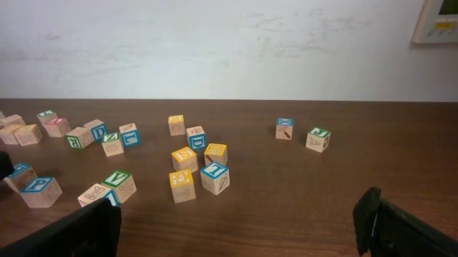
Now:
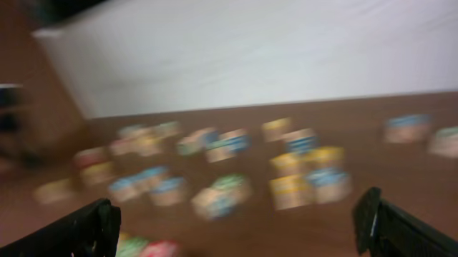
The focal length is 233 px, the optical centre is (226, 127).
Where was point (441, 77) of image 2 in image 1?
[315, 88]
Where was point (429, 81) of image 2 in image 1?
[307, 89]
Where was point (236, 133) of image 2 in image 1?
[136, 126]
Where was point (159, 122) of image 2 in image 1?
[45, 109]
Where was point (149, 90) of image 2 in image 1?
[30, 69]
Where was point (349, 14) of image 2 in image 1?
[251, 22]
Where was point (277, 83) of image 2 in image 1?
[184, 77]
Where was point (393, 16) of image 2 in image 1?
[285, 30]
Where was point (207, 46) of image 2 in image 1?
[110, 27]
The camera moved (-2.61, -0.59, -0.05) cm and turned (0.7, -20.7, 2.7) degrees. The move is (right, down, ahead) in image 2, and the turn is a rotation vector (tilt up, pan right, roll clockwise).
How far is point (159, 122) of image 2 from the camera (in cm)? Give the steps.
In image 1: (45, 109)
Lens distortion: small
Corrected for the turn = (45, 109) rotated by (-0.7, 20.7, -2.7) degrees = (154, 120)
Disparity in x = 154 − 159 = -5 px, too small to triangulate
Depth by eye ≈ 76.9 cm
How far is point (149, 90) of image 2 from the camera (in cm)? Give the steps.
In image 1: (30, 69)
Lens distortion: small
Corrected for the turn = (30, 69) rotated by (-0.7, 20.7, -2.7) degrees = (143, 88)
Disparity in x = 143 − 149 = -6 px, too small to triangulate
Depth by eye ≈ 83.3 cm
